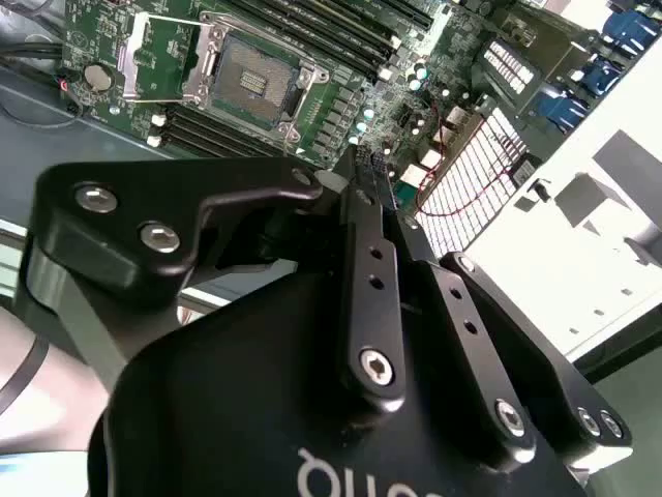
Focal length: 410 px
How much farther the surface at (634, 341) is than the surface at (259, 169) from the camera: 160.6 cm.
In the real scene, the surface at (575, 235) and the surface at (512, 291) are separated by 9.3 cm, point to point.
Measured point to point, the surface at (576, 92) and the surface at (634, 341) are 196.8 cm apart.
